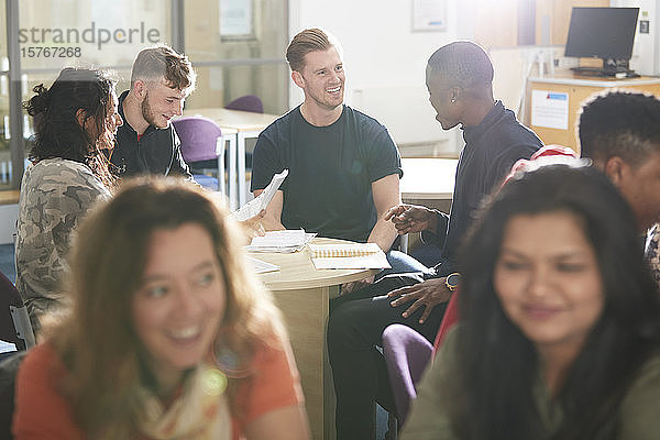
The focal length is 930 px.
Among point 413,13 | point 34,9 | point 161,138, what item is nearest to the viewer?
point 161,138

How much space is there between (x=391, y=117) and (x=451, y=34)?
930mm

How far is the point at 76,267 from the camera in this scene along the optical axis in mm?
1398

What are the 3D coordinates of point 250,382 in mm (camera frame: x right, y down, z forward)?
(-129, 263, 1508)

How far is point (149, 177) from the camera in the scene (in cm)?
153

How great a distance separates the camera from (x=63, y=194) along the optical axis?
2.66m

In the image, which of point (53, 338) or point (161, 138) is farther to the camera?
point (161, 138)

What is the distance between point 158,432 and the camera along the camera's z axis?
1.39m

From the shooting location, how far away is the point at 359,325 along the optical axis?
2934 mm

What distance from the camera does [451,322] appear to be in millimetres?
1883

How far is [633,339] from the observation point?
1368 millimetres

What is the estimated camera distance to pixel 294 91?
7.38 meters

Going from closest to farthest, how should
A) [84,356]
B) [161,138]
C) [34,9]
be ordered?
1. [84,356]
2. [161,138]
3. [34,9]

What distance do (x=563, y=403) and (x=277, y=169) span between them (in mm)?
2363

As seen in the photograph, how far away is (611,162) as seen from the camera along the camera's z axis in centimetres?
203

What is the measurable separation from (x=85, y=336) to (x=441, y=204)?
3.05 m

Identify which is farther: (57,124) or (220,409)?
(57,124)

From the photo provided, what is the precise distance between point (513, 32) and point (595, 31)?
0.76 meters

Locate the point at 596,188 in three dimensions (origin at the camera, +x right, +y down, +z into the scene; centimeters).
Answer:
(40, -5, 138)

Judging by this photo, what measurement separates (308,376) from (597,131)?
1.31 meters

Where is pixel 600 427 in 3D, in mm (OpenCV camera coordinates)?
(389, 299, 1341)

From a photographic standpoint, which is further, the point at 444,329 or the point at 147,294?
the point at 444,329

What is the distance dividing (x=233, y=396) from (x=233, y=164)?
15.8ft
